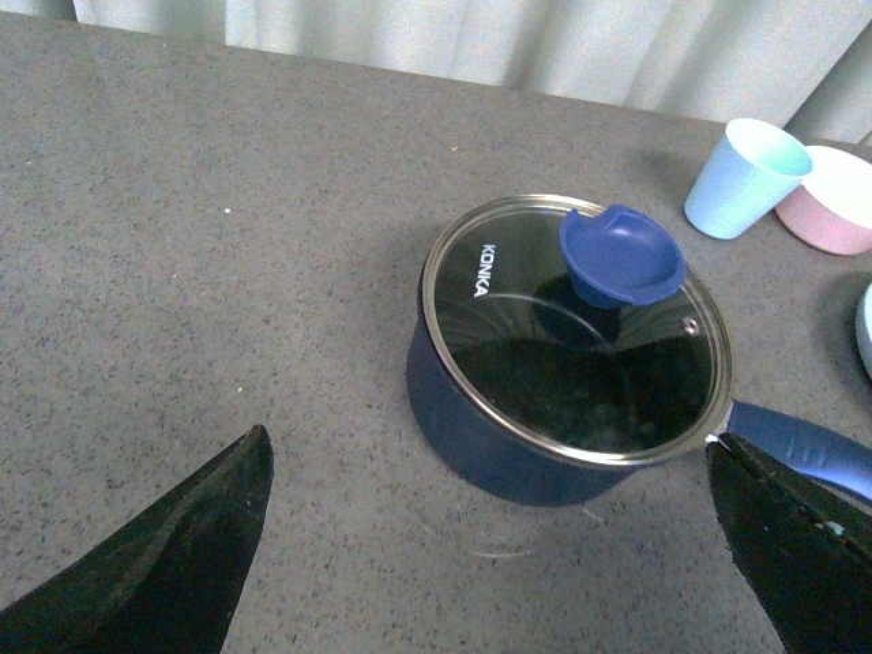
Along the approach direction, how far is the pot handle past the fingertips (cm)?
11.9 cm
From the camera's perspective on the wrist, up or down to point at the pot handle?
down
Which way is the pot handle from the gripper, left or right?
right
